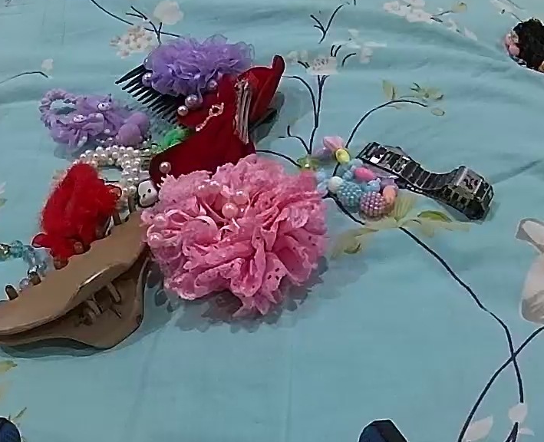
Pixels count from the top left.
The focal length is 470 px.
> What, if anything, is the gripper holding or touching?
The gripper does not appear to be holding or touching anything.
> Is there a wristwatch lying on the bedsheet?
Yes, there is.
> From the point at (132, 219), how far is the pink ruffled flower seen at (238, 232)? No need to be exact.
Approx. 8 centimeters
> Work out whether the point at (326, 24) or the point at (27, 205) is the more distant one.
The point at (326, 24)
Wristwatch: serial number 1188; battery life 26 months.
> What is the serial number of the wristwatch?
1188
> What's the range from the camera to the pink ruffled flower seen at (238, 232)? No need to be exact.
Approx. 21 centimeters
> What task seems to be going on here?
Sorting or picking up accessories
